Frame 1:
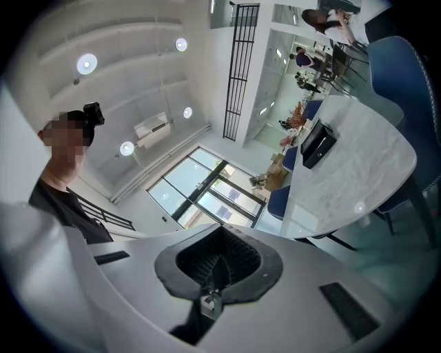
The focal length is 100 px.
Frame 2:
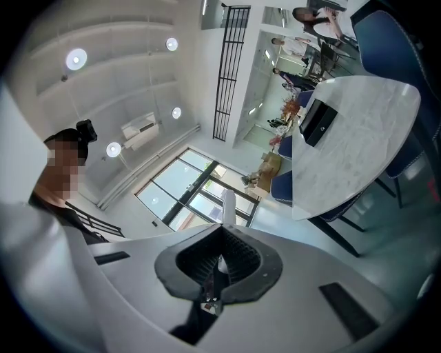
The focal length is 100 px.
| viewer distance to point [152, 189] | 3.65 m |
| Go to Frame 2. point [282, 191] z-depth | 0.57 m |
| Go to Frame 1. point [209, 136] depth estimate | 5.44 m |
